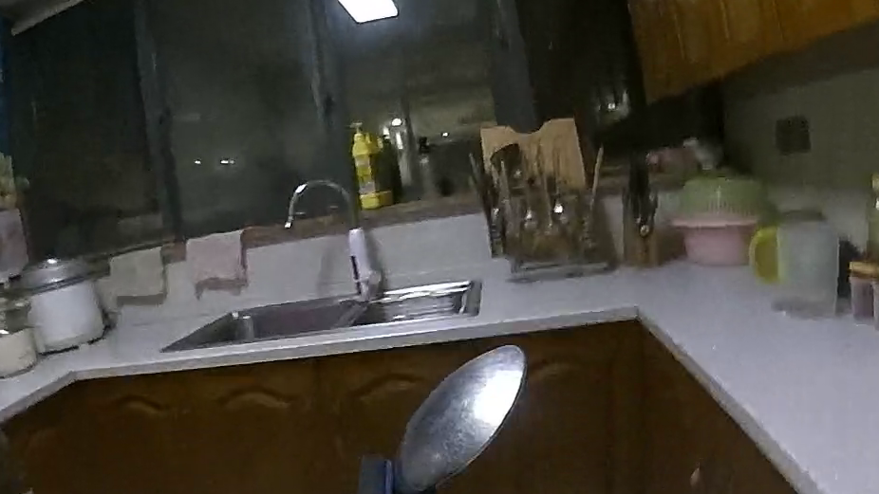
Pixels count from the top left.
Question: Can you estimate how long the metal spoon at 458,421 is? Answer in a sentence.
Answer: It measures roughly 3.7 centimeters.

Question: From this vantage point, how far off is the metal spoon at 458,421? Tell me briefly.
Answer: Roughly 11.3 centimeters.

